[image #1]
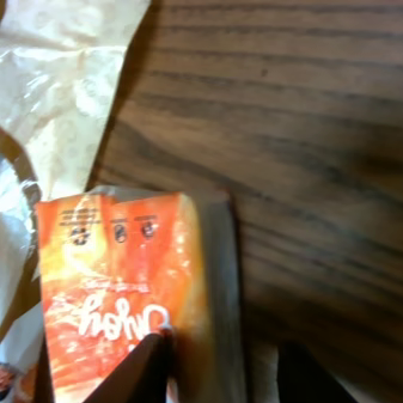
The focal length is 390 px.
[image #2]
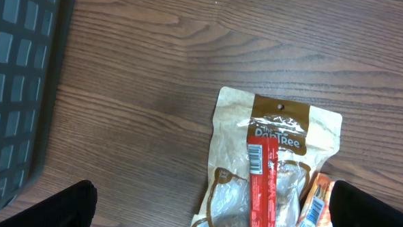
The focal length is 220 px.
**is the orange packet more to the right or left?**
Right

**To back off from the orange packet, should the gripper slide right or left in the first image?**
Right

